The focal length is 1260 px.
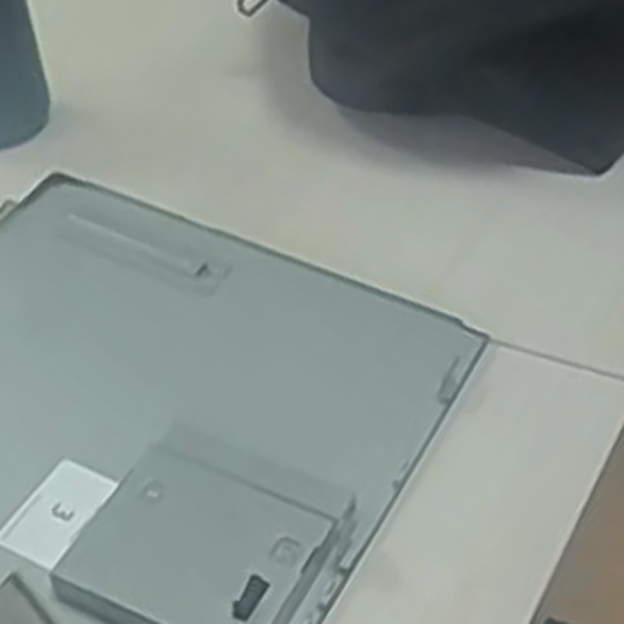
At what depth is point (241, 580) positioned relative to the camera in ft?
1.685

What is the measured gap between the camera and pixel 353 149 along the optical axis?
30.86 inches

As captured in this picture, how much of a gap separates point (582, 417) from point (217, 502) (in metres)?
0.180

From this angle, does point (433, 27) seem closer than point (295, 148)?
Yes

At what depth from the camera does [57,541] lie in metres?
0.547

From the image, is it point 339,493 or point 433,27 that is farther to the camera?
point 433,27

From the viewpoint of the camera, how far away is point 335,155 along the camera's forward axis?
2.582ft

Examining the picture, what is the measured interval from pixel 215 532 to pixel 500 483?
133 millimetres

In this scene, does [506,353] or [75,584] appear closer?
[75,584]

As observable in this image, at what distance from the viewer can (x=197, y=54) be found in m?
0.834

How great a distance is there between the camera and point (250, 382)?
0.622 m

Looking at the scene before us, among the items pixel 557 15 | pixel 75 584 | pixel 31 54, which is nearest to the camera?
pixel 75 584

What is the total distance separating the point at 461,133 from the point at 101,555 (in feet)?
1.173

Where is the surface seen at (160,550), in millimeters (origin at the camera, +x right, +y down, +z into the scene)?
(-62, 98, 523)

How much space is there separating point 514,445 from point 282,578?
13.4 centimetres

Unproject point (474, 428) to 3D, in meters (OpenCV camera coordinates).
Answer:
(0.076, 0.054, 0.590)

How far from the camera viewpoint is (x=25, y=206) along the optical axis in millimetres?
697

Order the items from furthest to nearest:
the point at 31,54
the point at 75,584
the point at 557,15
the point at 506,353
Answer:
the point at 31,54 > the point at 557,15 > the point at 506,353 > the point at 75,584

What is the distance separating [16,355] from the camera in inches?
24.93

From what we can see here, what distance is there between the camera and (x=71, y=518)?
555mm

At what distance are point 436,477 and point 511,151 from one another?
258 millimetres

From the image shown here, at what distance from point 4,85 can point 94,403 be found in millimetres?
267

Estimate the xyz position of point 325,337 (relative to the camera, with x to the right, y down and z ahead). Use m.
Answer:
(0.007, 0.013, 0.629)
